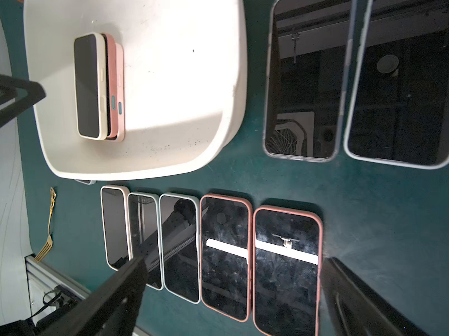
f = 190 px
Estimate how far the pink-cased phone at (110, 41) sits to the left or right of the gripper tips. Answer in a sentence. It comes to 18.4cm to the left.
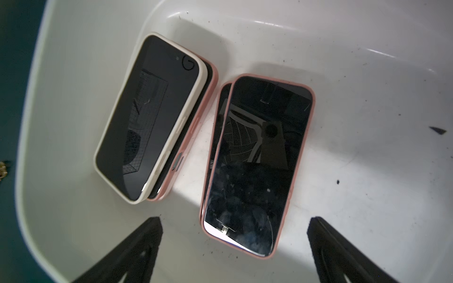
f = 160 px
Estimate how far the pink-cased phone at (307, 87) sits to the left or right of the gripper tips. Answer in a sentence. It comes to 6.0cm to the right.
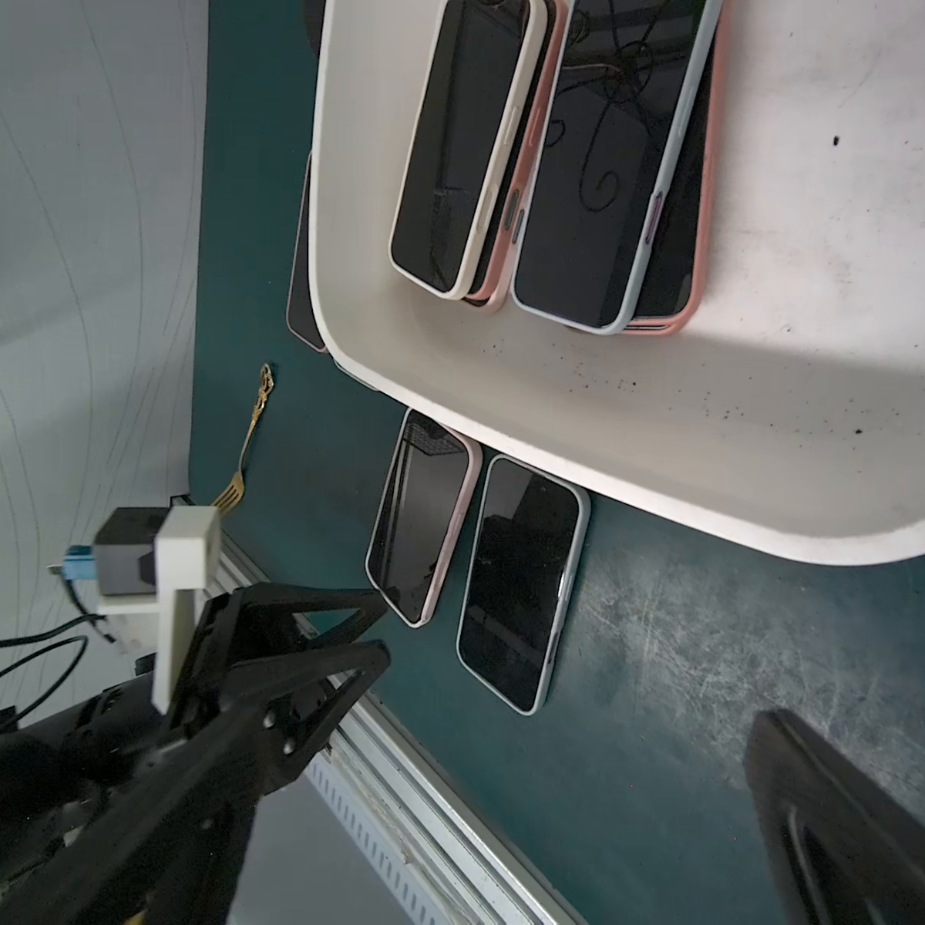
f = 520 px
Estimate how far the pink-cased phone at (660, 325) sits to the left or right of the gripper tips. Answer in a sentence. It comes to 7.8cm to the right.
